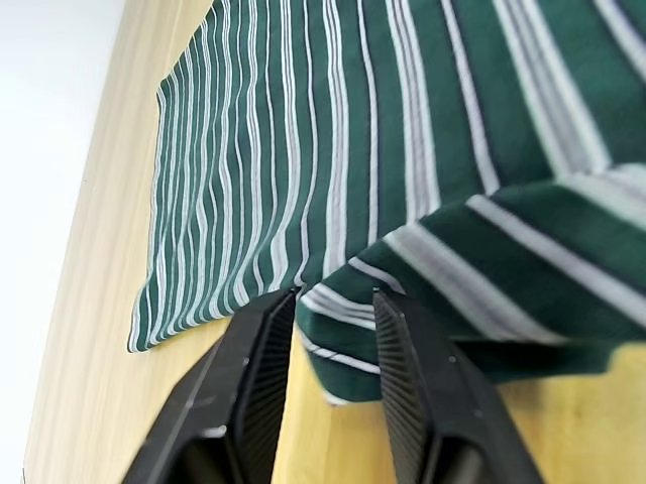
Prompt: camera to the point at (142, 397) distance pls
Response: approx. 25.3 cm

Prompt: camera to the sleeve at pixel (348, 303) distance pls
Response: approx. 10.4 cm

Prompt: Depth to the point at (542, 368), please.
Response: approx. 8.4 cm

